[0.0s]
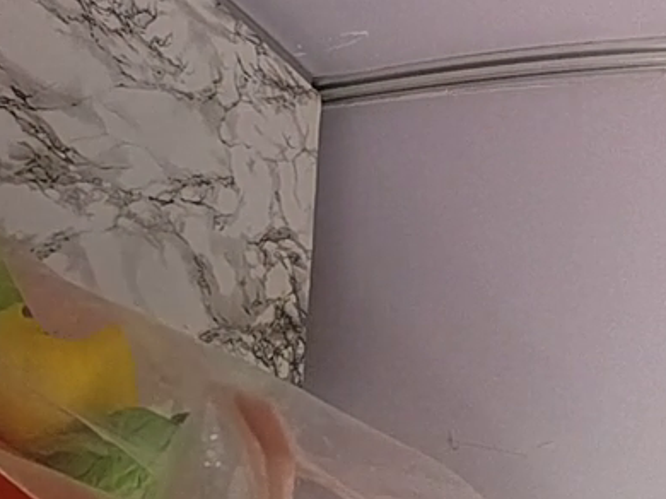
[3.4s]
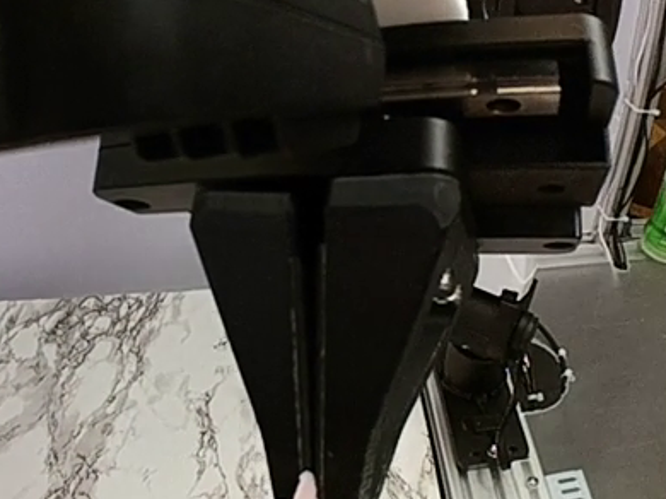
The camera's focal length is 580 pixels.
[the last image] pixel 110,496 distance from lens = 0.460m
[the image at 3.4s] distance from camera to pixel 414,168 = 0.087m
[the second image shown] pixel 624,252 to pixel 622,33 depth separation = 0.145m
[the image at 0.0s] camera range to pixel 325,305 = 0.726m
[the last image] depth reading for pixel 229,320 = 0.099m
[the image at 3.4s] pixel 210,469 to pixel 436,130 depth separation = 0.399m
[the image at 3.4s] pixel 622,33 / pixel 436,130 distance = 0.604m
